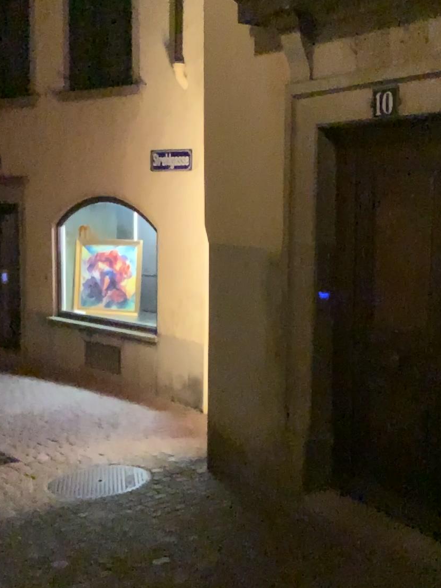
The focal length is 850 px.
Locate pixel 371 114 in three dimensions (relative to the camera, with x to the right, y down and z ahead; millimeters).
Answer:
(840, -998, 4675)

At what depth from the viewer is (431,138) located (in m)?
4.47

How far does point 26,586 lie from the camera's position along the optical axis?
13.6 feet

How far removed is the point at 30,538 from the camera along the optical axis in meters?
4.79

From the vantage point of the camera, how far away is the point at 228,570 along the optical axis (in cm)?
429

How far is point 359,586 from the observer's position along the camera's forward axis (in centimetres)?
401

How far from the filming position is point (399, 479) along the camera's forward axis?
4.88m

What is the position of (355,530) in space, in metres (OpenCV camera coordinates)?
(0.77, 1.34, 4.75)

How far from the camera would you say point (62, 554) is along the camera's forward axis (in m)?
4.56

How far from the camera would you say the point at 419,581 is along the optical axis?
4.01 meters

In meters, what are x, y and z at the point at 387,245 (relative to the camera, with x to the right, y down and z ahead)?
(0.96, -0.28, 4.80)

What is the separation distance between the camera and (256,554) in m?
4.49
